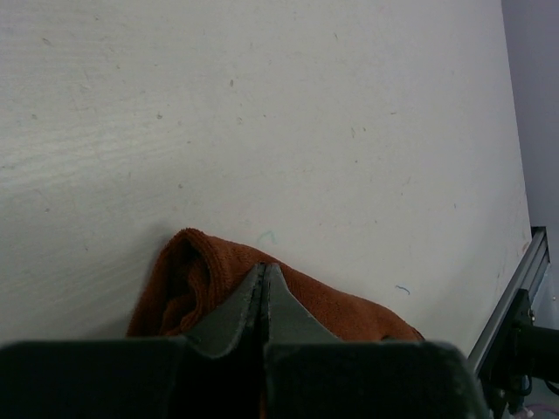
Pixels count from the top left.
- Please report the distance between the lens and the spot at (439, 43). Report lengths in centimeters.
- 35 cm.
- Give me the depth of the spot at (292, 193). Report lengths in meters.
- It's about 0.19 m away.
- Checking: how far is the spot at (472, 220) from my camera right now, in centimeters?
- Estimated at 39 cm.
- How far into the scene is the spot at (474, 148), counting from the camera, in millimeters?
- Its depth is about 406 mm.
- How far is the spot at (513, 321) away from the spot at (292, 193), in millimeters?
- I get 415 mm.
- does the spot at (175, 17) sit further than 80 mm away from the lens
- Yes.
